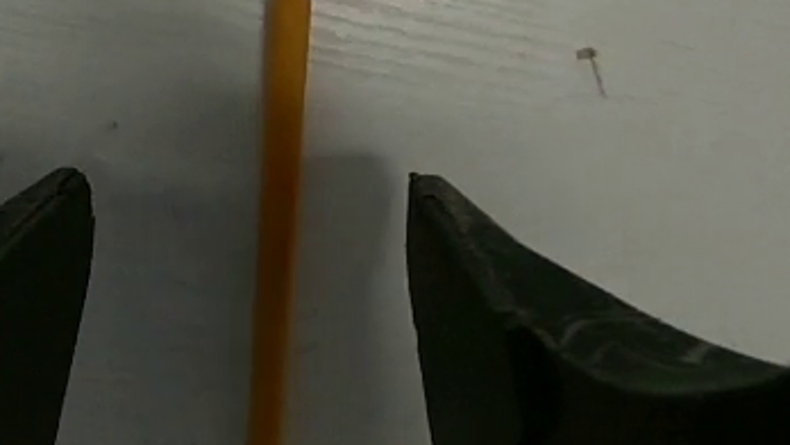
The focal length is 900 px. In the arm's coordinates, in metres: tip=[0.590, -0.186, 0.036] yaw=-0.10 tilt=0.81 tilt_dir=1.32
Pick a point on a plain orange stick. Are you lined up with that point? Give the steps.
Plain orange stick: at (287, 14)
Going straight down, the gripper lands at: (237, 177)
Gap right in the image ≈ 0.009 m
Gap up in the image ≈ 0.029 m
Image right, in the arm's axes = (cos(yaw), sin(yaw)) = (cos(-0.10), sin(-0.10)) = (0.995, -0.100)
Image up, in the arm's axes = (-sin(yaw), cos(yaw)) = (0.100, 0.995)
Move = gap right * image right + gap up * image up = 0.009 * (0.995, -0.100) + 0.029 * (0.100, 0.995) = (0.012, 0.028) m
Goal = tip + move = (0.590, -0.186) + (0.012, 0.028) = (0.602, -0.158) m
Length of the move = sqrt(0.012^2 + 0.028^2) = 0.030 m
Lined up (within 0.02 m)? 0.030 >= 0.02, so no
